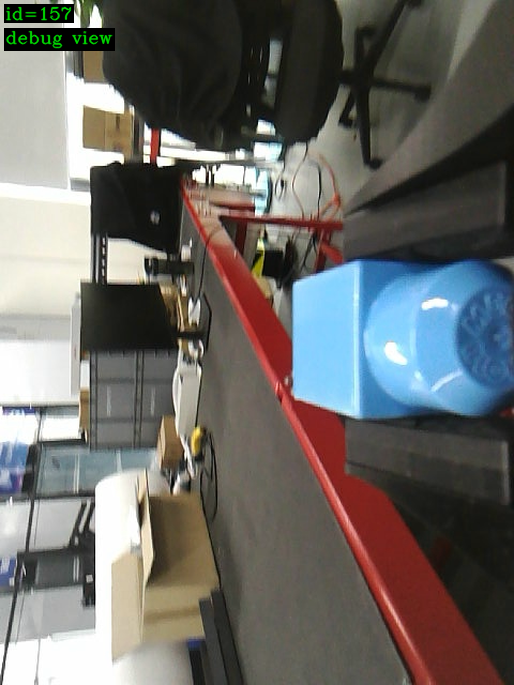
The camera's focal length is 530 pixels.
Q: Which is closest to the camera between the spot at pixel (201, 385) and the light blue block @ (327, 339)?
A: light blue block @ (327, 339)
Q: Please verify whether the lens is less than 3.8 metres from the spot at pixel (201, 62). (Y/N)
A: Y
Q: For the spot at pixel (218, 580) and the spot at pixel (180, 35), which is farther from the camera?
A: spot at pixel (180, 35)
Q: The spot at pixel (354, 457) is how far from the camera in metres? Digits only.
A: 0.1
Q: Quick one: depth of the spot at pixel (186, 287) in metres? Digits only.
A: 2.5
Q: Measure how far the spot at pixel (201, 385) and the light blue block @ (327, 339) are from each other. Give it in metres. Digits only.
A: 1.9
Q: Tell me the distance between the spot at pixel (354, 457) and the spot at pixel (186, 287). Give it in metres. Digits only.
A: 2.4
